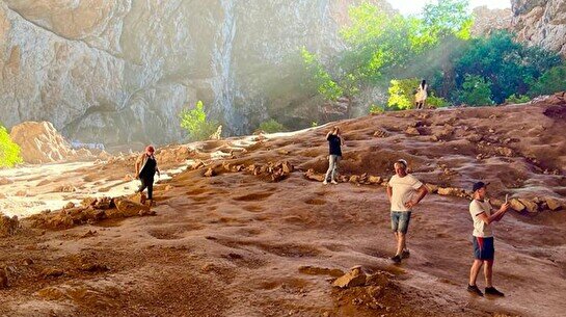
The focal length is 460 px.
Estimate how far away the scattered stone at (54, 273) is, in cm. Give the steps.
Opposite edges: (41, 273), (64, 272)
Physical size ≈ 31.0 cm
Size in pixels = √((64 - 41)² + (273 - 272)²) = 23 px
Distance from the camera = focal length × physical size / size in pixels = 460 × 31.0 / 23 = 620.0 cm
